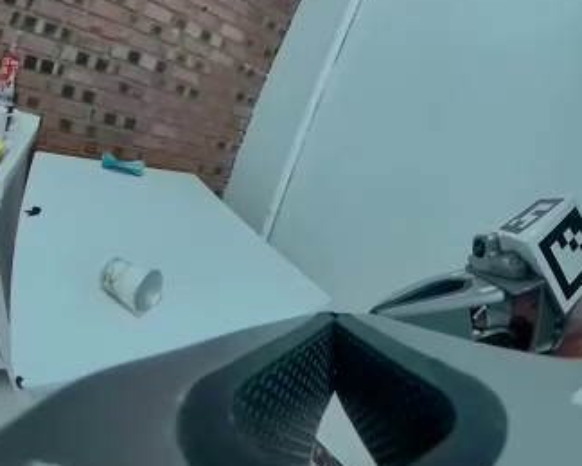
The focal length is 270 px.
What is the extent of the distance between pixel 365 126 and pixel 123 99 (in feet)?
2.943

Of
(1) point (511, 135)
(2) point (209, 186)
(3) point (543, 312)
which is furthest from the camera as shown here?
(2) point (209, 186)

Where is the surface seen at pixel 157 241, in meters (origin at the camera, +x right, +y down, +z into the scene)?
(-0.304, 0.026, 0.606)

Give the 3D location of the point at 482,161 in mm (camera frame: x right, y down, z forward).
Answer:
(465, -164, 545)

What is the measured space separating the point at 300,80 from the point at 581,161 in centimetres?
98.9

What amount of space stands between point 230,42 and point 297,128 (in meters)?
0.486

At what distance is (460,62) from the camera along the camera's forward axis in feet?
1.805

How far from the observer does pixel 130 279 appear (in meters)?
0.397

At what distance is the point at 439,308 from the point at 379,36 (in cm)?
90.8

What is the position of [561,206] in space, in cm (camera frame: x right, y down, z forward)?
(20.2, -1.2, 14.6)

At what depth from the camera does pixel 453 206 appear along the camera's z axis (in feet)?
1.988

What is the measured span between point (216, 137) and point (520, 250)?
4.043ft

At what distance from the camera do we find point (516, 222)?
0.191 metres

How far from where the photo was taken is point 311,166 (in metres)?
0.947

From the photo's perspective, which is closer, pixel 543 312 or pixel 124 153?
pixel 543 312

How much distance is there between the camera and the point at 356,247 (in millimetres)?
822

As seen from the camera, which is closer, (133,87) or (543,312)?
(543,312)

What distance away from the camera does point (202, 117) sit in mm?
1101

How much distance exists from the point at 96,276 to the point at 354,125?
30.90 inches

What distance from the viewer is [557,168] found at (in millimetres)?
418

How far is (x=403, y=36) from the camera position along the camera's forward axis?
0.665m

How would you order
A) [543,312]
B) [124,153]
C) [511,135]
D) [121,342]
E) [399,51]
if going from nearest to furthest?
[543,312] < [121,342] < [511,135] < [399,51] < [124,153]

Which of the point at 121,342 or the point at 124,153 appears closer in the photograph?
the point at 121,342
